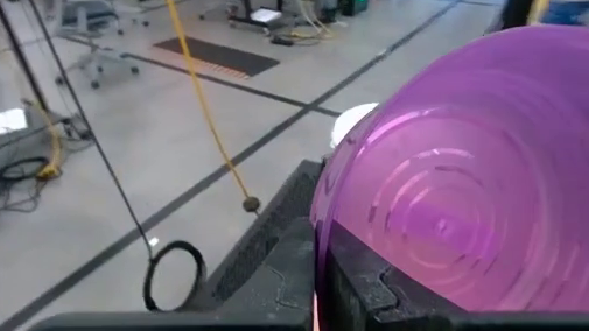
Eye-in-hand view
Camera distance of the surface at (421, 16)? 4.369 m
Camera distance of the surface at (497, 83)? 0.135 m
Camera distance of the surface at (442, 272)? 0.149 m
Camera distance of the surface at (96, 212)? 1.853 m
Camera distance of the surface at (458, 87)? 0.135 m
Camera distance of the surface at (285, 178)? 2.057 m
